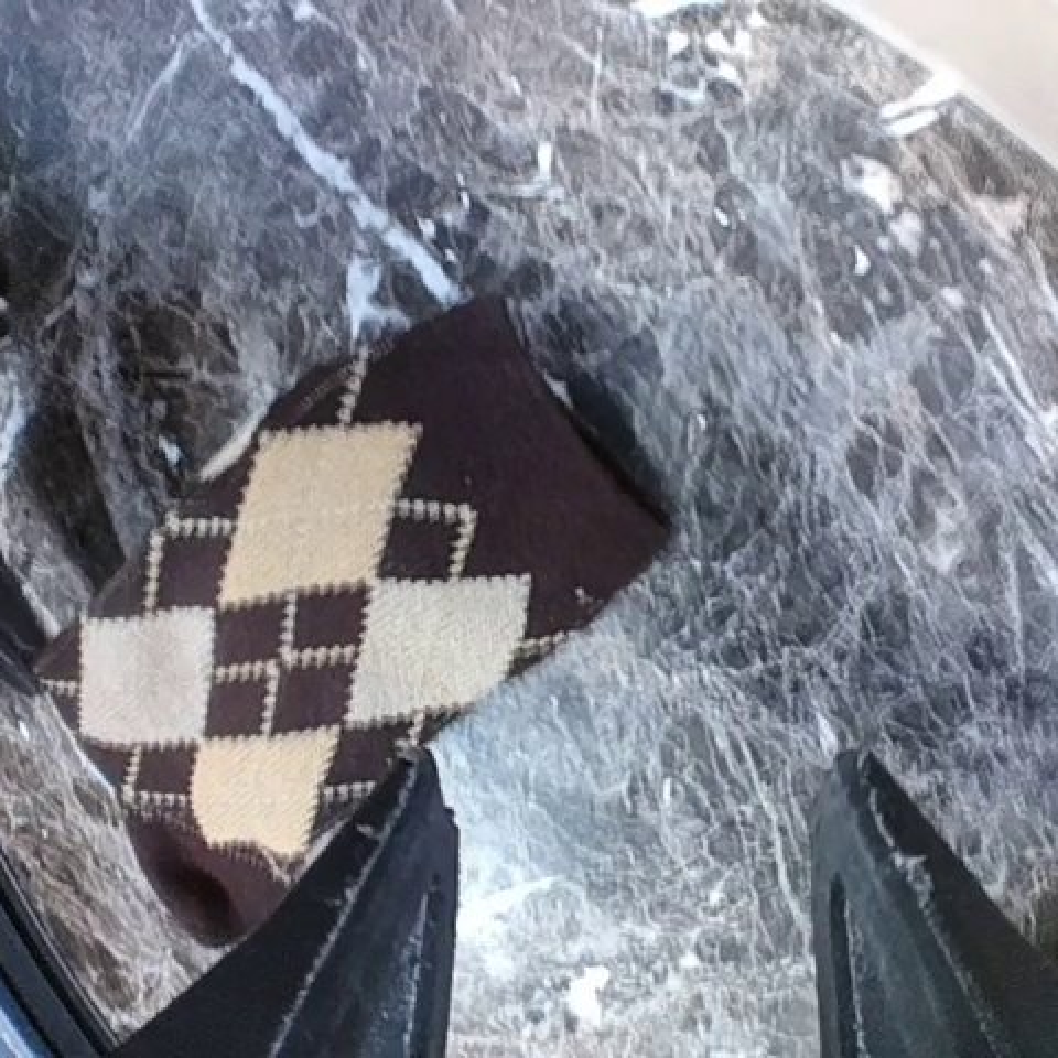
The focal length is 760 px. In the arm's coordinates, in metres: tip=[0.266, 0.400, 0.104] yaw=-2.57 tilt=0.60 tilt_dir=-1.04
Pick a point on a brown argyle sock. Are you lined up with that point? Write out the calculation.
Brown argyle sock: at (415, 527)
Spot straight below the gripper: (631, 661)
Gap right in the picture ≈ -0.044 m
Gap up in the picture ≈ 0.031 m
Picture right, in the arm's axes = (cos(yaw), sin(yaw)) = (cos(-2.57), sin(-2.57)) = (-0.841, -0.541)
Picture up, in the arm's axes = (-sin(yaw), cos(yaw)) = (0.541, -0.841)
Move = gap right * picture right + gap up * picture up = -0.044 * (-0.841, -0.541) + 0.031 * (0.541, -0.841) = (0.054, -0.002) m
New position = tip + move = (0.266, 0.400) + (0.054, -0.002) = (0.320, 0.398) m
Length of the move = sqrt(0.054^2 + (-0.002)^2) = 0.054 m
Lined up (within 0.02 m)? 0.054 >= 0.02, so no
